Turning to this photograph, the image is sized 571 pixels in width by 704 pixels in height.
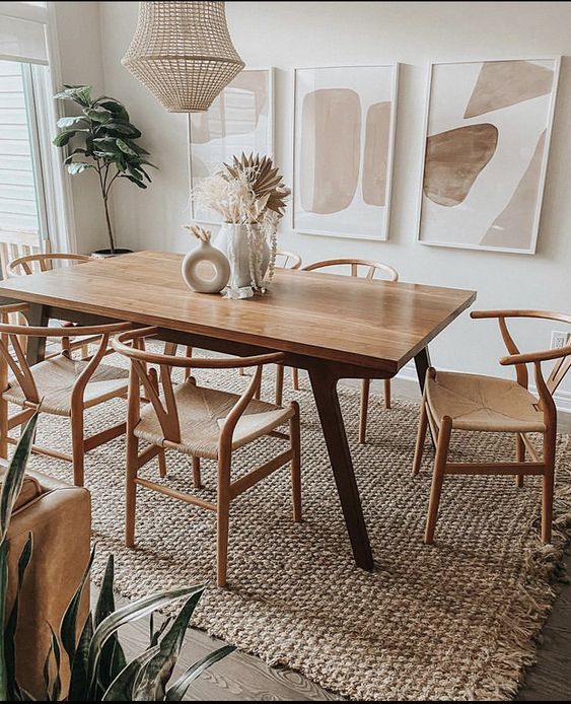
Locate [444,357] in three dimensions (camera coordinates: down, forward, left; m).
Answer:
(0.03, 3.75, -0.91)

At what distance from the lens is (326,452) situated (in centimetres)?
289

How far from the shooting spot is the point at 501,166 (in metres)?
3.30

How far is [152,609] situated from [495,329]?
2837 mm

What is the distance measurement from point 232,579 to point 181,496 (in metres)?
0.31

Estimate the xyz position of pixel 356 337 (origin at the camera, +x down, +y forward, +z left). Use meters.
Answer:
(-0.05, 2.08, -0.23)

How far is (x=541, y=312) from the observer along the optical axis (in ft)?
8.19

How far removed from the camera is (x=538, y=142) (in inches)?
126

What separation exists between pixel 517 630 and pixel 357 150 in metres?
2.63

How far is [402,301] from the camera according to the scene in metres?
2.54

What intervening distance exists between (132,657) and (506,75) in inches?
117

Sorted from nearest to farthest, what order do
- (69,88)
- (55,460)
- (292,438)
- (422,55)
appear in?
1. (292,438)
2. (55,460)
3. (422,55)
4. (69,88)

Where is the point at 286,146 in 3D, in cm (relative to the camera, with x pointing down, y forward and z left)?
(-121, 387, -1)

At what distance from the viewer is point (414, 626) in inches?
73.4

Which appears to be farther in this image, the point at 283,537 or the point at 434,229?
the point at 434,229

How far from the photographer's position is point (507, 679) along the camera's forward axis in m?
1.68

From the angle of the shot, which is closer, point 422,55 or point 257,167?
point 257,167

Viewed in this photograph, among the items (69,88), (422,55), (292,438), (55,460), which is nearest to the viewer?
(292,438)

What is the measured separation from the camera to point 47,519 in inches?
49.0

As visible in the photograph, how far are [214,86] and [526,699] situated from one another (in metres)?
2.11

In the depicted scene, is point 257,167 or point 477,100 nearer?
point 257,167

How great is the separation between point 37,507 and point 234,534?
114 centimetres

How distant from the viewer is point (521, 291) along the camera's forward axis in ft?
11.3
